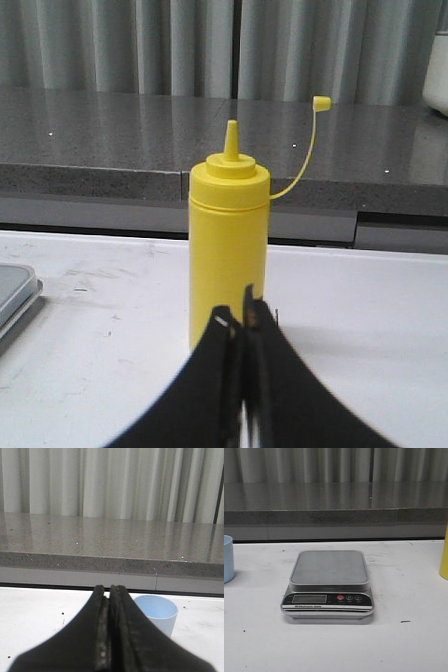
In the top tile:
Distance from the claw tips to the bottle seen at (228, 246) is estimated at 220 mm.
